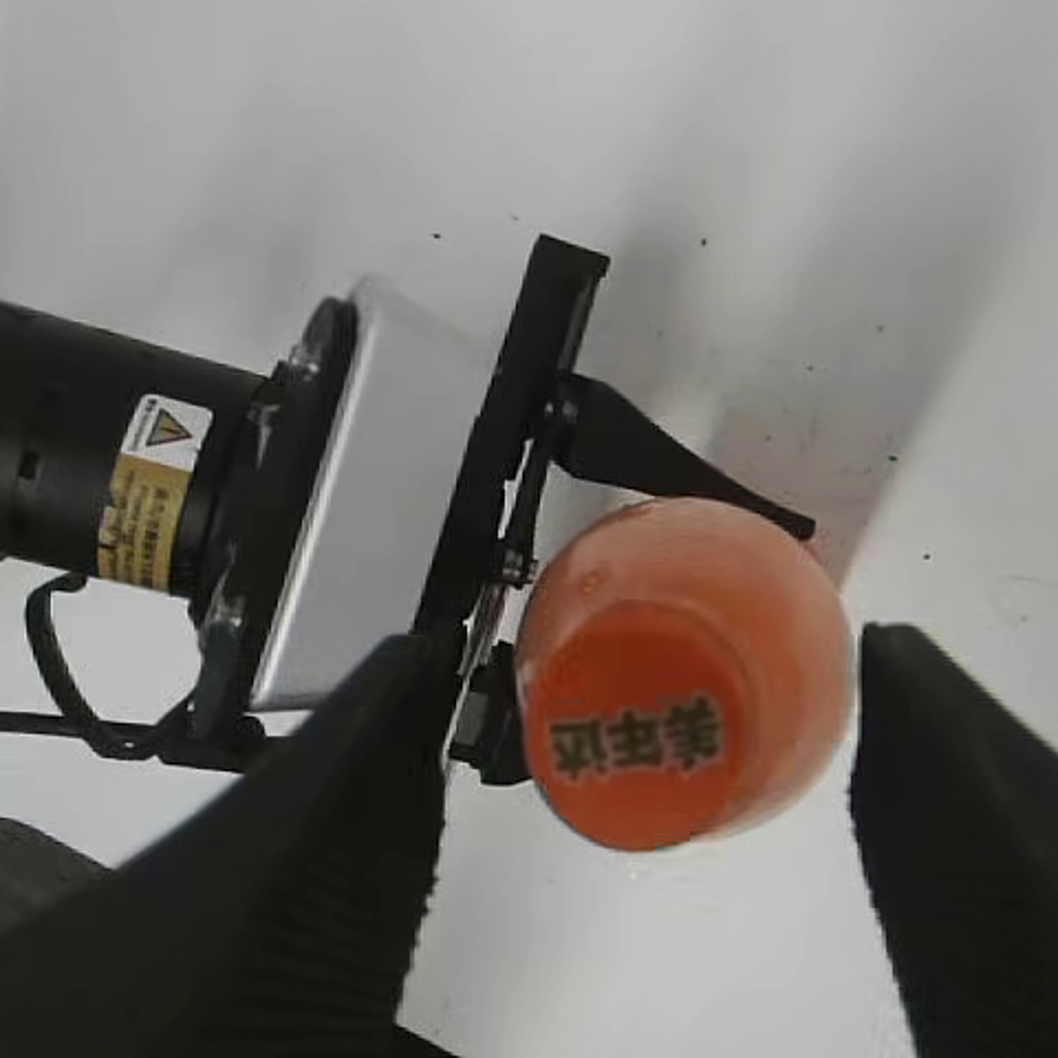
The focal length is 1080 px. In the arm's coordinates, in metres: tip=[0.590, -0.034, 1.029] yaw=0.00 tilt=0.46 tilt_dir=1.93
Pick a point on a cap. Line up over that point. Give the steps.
Cap: at (633, 748)
Spot straight below the gripper: (661, 698)
Gap right in the picture ≈ -0.004 m
Gap up in the picture ≈ -0.006 m
Picture right, in the arm's axes = (cos(yaw), sin(yaw)) = (cos(0.00), sin(0.00)) = (1.000, 0.000)
Picture up, in the arm's axes = (-sin(yaw), cos(yaw)) = (0.000, 1.000)
Move = gap right · picture right + gap up · picture up = -0.004 · (1.000, 0.000) + (-0.006) · (0.000, 1.000) = (-0.004, -0.006) m
Goal = tip + move = (0.590, -0.034) + (-0.004, -0.006) = (0.586, -0.040) m
Distance to move = √((-0.004)² + (-0.006)²) = 0.007 m
Lined up to begin with (within 0.02 m)? 0.007 < 0.02, so yes
